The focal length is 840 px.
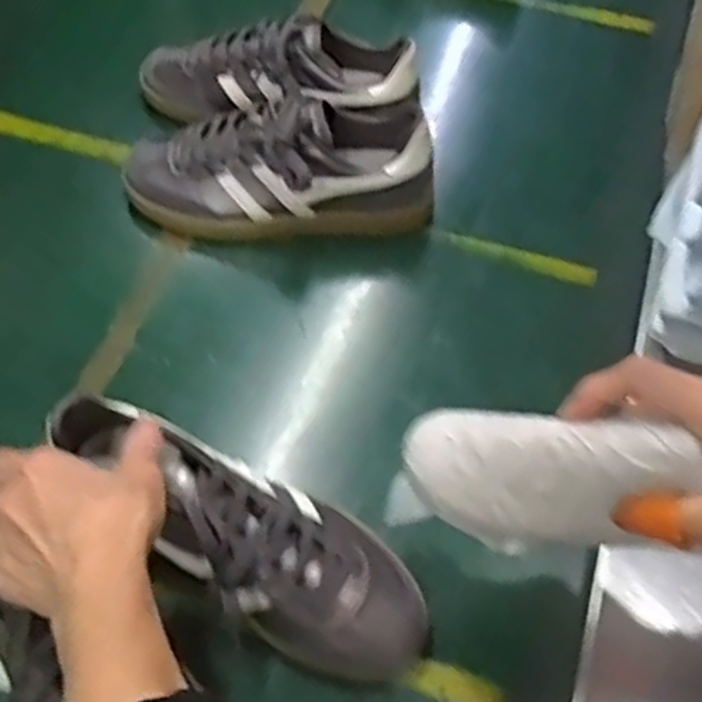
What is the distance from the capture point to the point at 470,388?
0.632 m

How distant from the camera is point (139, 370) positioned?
0.629 meters

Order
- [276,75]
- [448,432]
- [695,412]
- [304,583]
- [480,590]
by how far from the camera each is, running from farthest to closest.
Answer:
[276,75], [480,590], [304,583], [448,432], [695,412]

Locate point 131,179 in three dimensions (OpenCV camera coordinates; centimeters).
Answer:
(-18.2, -14.2, 69.5)

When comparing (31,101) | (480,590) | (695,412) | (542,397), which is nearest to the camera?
(695,412)

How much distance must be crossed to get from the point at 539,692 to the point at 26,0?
86.3 cm

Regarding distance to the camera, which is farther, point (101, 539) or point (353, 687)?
point (353, 687)

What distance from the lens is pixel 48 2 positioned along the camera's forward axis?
929 millimetres

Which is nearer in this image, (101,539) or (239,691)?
(101,539)

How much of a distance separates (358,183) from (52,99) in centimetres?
49.1

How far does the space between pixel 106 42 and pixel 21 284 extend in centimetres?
37.2

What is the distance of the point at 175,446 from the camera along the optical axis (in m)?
0.522

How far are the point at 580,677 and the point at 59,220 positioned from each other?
57.8 centimetres

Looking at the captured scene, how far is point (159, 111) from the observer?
78.0 centimetres

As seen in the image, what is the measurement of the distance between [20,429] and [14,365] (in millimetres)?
69

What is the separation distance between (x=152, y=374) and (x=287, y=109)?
0.753ft

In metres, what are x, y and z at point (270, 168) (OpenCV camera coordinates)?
(-0.063, -0.144, 0.663)

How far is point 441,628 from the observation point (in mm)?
536

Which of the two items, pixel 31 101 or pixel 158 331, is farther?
pixel 31 101

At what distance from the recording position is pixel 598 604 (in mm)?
526

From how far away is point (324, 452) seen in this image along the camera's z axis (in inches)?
23.75

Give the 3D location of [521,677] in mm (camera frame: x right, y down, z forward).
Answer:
(106, 204, 521)

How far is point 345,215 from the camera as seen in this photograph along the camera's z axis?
0.693 metres
